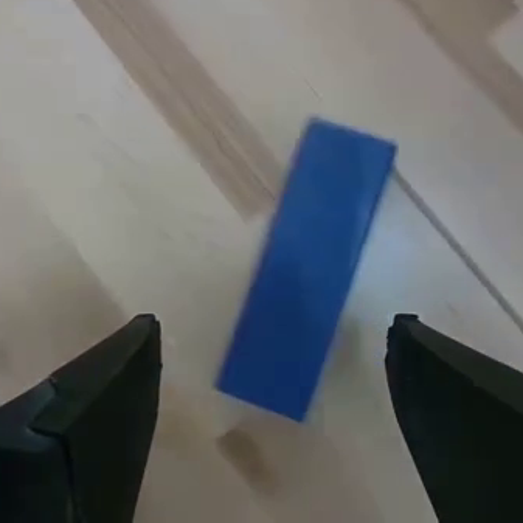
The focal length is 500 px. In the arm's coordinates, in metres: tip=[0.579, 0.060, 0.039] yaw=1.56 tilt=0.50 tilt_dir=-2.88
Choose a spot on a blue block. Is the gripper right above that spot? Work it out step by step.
Blue block: pixel (306, 267)
Going straight down, the gripper lands at: (283, 331)
Gap right in the image ≈ 0.007 m
Gap up in the image ≈ 0.018 m
Image right, in the arm's axes = (cos(yaw), sin(yaw)) = (cos(1.56), sin(1.56)) = (0.011, 1.000)
Image up, in the arm's axes = (-sin(yaw), cos(yaw)) = (-1.000, 0.011)
Move = gap right · image right + gap up · image up = 0.007 · (0.011, 1.000) + 0.018 · (-1.000, 0.011) = (-0.018, 0.007) m
Goal = tip + move = (0.579, 0.060) + (-0.018, 0.007) = (0.561, 0.067) m
Distance to move = √((-0.018)² + 0.007²) = 0.019 m
Lined up (within 0.02 m)? 0.019 < 0.02, so yes
